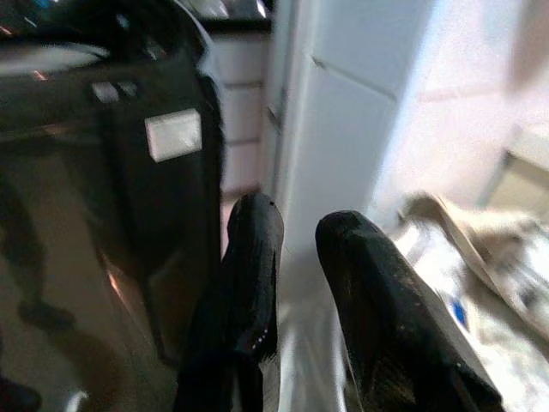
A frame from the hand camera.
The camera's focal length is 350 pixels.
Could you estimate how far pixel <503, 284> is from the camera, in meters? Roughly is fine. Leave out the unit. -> 0.23
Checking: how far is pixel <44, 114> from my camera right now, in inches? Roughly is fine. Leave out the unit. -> 13
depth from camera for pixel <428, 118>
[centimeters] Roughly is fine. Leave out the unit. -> 28
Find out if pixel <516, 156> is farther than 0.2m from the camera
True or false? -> true
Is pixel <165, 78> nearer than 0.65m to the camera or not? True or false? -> true
